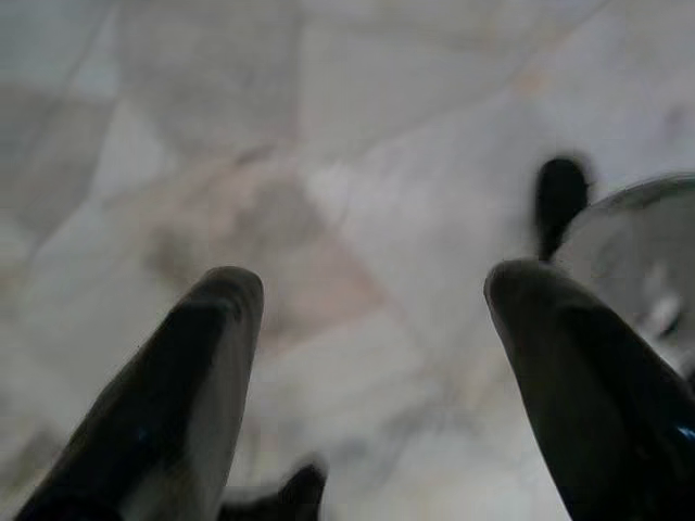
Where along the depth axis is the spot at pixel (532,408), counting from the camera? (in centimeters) 8.3 cm
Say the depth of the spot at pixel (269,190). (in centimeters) 66.7 cm
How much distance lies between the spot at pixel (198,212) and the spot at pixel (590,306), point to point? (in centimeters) 70.4 cm
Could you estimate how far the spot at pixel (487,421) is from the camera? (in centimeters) 63.3 cm
